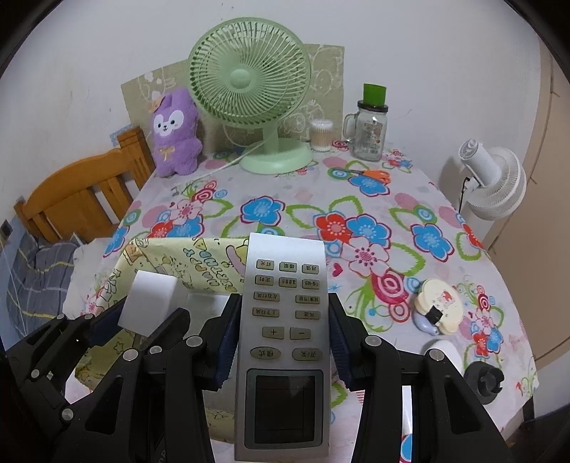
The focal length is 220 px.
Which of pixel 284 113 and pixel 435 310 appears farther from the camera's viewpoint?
pixel 284 113

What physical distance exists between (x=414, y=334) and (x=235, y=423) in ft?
0.724

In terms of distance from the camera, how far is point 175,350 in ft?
0.219

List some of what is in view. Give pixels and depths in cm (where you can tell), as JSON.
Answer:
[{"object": "grey remote control", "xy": [283, 342], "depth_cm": 9.2}, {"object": "flowered tabletop", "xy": [303, 210], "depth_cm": 35.7}, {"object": "white fan", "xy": [495, 182]}]

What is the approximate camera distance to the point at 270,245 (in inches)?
4.61

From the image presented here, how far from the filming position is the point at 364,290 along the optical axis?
0.826ft

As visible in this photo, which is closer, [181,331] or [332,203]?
[181,331]

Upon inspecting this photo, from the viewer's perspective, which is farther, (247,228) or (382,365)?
(247,228)

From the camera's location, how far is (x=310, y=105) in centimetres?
49.4

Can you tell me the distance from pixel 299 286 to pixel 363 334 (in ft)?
0.130

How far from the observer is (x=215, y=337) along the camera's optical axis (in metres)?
0.079

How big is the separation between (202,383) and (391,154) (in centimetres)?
61.8

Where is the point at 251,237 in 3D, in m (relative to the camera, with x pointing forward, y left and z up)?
(0.118, 0.017, 0.003)

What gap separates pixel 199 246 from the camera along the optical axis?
0.621 ft

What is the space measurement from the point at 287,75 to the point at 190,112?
0.273 metres

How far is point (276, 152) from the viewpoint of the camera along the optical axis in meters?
0.470

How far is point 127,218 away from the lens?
1.274 ft

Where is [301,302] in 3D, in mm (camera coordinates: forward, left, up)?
(103, -9, -28)
